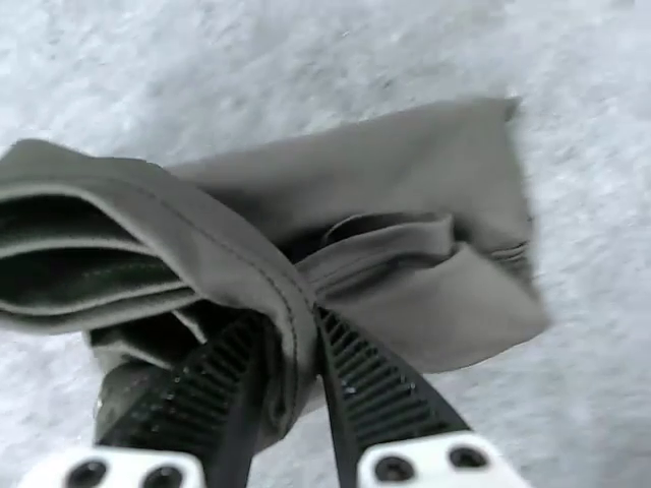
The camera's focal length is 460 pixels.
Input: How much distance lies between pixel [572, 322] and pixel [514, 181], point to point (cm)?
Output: around 8.2 cm
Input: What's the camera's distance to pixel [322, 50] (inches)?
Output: around 8.5 in
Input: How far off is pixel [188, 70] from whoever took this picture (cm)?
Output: around 21.3 cm
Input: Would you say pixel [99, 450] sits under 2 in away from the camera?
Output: no
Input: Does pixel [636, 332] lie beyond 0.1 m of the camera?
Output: yes
